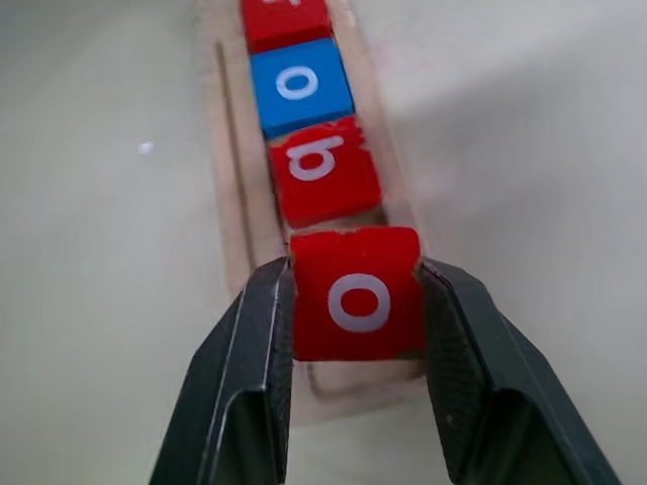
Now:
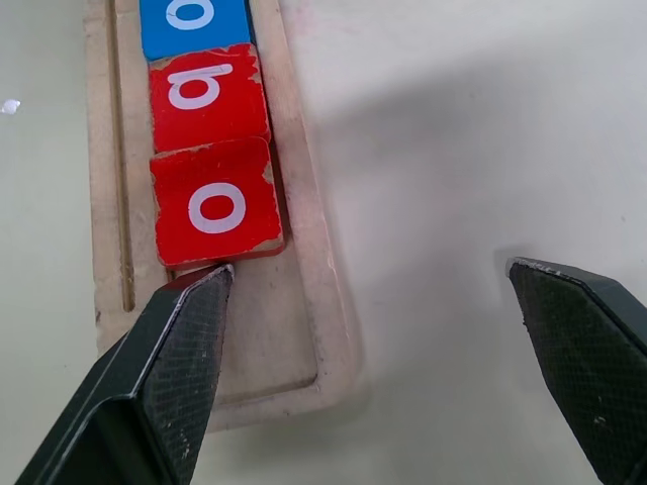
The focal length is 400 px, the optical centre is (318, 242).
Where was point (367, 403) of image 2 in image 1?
hidden
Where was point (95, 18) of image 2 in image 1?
[210, 70]
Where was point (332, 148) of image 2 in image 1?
[419, 169]
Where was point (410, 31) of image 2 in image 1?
[483, 58]
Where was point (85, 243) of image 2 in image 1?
[215, 260]
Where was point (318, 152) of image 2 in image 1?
[408, 173]
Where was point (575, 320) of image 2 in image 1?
on the gripper
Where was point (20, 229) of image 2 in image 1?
[163, 251]
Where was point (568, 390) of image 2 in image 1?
on the gripper
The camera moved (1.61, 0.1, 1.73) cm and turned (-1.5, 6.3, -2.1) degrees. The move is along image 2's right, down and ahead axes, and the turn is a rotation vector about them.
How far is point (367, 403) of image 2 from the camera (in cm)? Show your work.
Match in image 1: hidden, so can't triangulate
Depth by eye ≈ 10.0 cm
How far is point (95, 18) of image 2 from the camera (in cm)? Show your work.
Match in image 1: (210, 70)
Lens distortion: small
With the camera's turn undone = (210, 70) rotated by (1.5, -6.3, 2.1) degrees = (167, 46)
Disparity in x = 167 - 95 = 72 px
Pixels from centre = 167 - 318 = -151 px
Depth = (focal length * move right - pixels from centre * move ahead) / disparity = (400 * 1.61 - (-151) * 1.73) / 72 = (644 - (-261.23)) / 72 = 905.23 / 72 = 12.6 cm
